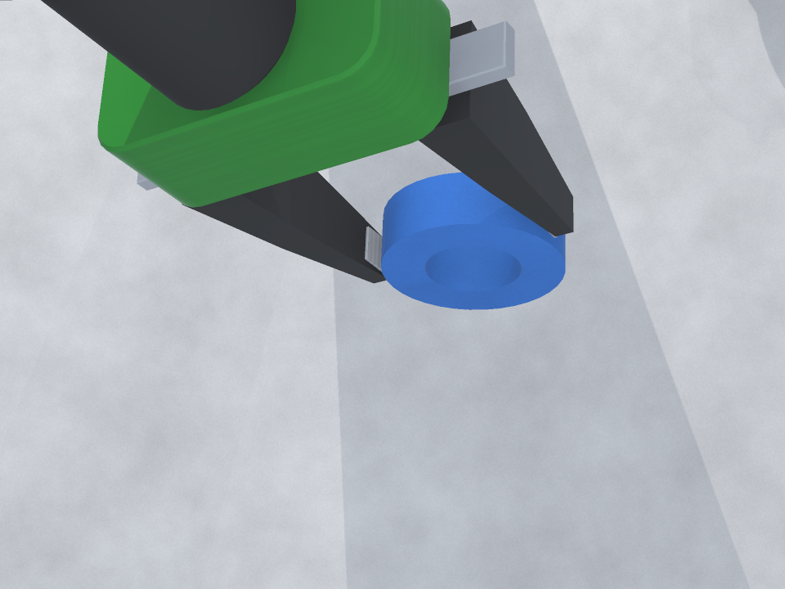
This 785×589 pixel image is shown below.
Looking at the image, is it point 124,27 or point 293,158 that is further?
point 293,158

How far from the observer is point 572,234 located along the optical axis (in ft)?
3.038

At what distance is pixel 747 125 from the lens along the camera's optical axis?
0.933 meters

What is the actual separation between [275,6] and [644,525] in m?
0.512

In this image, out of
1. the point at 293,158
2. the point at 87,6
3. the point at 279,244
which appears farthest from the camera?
the point at 279,244

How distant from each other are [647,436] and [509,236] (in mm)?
379

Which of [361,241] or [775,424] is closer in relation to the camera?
[361,241]

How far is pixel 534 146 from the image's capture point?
0.535 metres

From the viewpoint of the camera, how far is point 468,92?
0.488 m

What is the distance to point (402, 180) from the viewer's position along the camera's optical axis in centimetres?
93.0

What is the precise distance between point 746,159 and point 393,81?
19.86 inches

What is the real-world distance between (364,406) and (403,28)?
466 millimetres

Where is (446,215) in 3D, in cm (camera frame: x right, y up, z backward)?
(1.7, 2.5, -55.5)

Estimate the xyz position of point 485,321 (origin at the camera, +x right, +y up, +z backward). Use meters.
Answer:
(0.049, -0.014, -0.920)

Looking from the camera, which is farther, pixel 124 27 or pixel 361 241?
pixel 361 241

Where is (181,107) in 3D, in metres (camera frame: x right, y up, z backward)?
(-0.058, 0.052, -0.484)

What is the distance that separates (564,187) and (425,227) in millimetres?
46

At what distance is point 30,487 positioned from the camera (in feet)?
2.988

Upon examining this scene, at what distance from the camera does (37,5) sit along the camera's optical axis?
94.2cm

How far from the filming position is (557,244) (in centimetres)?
56.6

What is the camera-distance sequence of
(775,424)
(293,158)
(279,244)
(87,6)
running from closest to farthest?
(87,6)
(293,158)
(279,244)
(775,424)

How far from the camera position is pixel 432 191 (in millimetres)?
561

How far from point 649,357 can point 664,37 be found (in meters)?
0.173
